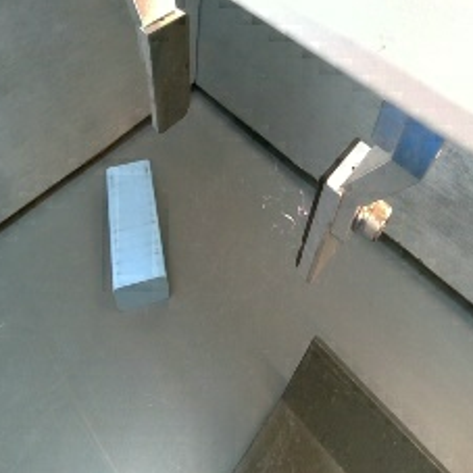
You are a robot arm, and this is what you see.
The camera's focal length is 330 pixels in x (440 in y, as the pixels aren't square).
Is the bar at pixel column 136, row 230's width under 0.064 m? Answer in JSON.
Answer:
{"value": true}
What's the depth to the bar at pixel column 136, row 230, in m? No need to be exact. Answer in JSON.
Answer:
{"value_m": 0.26}
